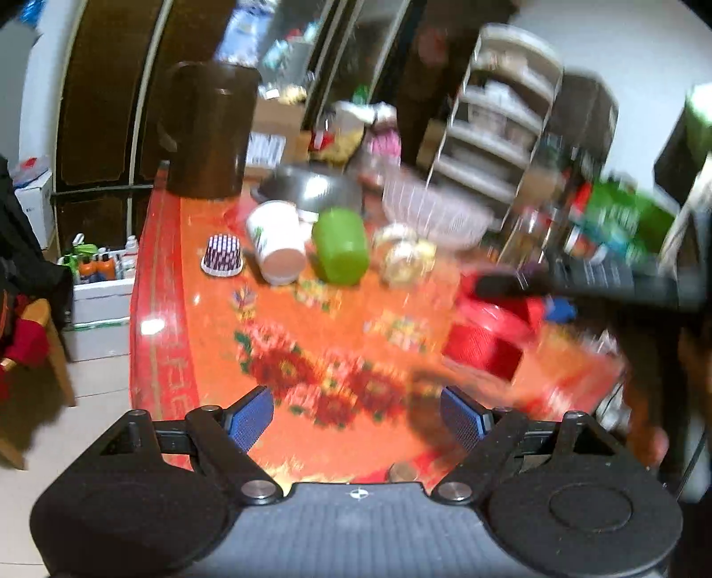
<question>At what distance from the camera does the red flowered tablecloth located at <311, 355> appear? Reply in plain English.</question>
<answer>Its depth is about 28.9 cm.</answer>
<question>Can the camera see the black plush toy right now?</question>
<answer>no</answer>
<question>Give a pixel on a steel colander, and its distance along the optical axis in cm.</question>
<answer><311, 186>, 56.9 cm</answer>
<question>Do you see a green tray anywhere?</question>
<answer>no</answer>
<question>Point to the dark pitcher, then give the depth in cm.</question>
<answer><204, 133>, 45.5 cm</answer>
